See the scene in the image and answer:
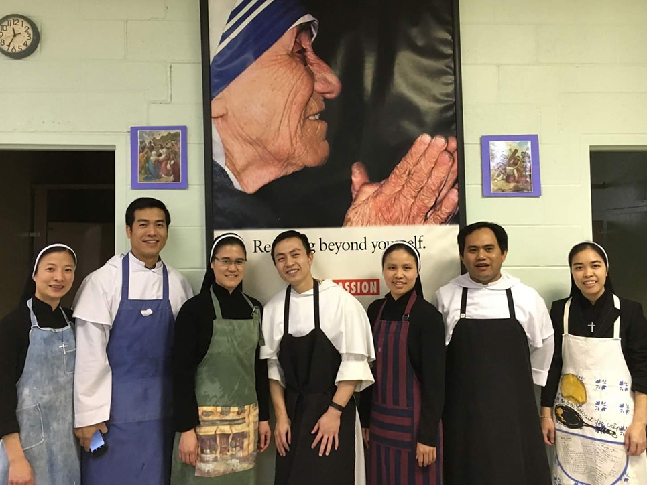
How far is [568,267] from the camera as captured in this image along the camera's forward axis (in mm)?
2131

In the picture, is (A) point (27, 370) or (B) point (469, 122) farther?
(B) point (469, 122)

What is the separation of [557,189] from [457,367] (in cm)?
103

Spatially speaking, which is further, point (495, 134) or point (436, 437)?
point (495, 134)

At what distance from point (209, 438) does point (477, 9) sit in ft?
7.35

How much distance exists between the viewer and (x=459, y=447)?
173 centimetres

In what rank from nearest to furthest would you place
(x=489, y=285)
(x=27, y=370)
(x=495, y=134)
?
(x=27, y=370) → (x=489, y=285) → (x=495, y=134)

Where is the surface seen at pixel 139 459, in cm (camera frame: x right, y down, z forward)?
(-69, 82, 168)

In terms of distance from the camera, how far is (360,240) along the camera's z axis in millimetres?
2071

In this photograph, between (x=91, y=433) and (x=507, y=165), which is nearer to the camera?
(x=91, y=433)

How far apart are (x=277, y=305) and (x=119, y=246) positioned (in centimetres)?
84

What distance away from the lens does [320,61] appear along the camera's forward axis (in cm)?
209

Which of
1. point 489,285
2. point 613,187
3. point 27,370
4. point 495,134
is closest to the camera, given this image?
point 27,370

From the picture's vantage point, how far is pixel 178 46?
6.90 ft

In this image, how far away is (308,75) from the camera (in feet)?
6.85

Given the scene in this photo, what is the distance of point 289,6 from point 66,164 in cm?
249

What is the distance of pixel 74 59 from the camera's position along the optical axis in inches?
81.7

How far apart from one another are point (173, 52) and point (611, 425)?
8.00ft

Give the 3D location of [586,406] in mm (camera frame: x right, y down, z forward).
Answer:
(1040, 647, 1778)

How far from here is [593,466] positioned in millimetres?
1751

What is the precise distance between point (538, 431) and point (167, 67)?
7.27 ft

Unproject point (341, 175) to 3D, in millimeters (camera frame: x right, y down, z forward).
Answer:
(83, -310, 2073)

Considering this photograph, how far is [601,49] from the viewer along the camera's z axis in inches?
85.9
